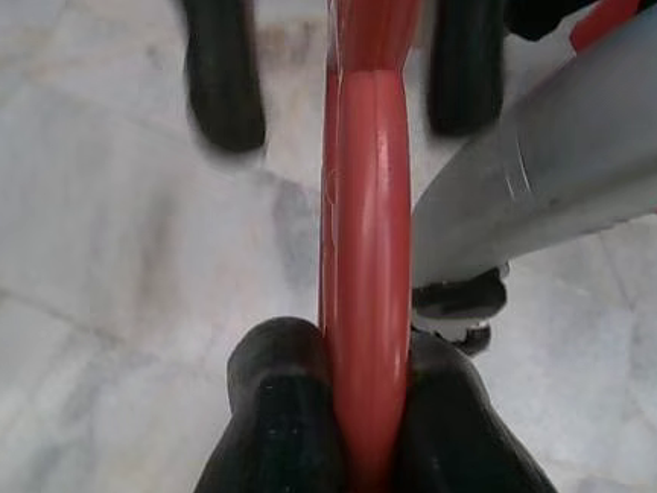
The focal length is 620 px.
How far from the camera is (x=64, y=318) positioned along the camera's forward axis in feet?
2.839

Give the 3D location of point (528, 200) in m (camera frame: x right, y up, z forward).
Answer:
(0.120, 0.027, 0.385)

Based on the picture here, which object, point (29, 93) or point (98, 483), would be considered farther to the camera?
point (29, 93)

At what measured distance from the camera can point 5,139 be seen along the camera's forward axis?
93.7cm

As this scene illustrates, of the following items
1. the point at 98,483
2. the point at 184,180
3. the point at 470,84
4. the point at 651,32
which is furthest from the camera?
the point at 184,180

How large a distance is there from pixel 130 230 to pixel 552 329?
633 mm

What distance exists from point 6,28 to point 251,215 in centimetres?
51.2

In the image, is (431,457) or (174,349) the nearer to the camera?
(431,457)

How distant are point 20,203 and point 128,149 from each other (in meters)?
0.180

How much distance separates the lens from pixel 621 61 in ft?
1.102

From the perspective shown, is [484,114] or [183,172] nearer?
[484,114]

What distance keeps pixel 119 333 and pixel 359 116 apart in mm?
855

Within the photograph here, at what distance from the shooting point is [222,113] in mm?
117

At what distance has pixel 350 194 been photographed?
74 millimetres

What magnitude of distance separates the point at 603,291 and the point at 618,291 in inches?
0.90

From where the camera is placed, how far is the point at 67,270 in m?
0.886

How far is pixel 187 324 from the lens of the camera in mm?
871

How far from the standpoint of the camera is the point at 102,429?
0.823m

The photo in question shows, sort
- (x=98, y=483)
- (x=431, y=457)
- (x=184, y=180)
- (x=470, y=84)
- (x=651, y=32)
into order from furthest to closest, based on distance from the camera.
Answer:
(x=184, y=180), (x=98, y=483), (x=651, y=32), (x=470, y=84), (x=431, y=457)

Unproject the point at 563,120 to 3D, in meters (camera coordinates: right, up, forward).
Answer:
(0.130, 0.069, 0.358)

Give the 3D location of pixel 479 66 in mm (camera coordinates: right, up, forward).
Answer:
(25, 30, 108)

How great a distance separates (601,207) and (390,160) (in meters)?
0.330

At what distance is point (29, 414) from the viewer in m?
0.825
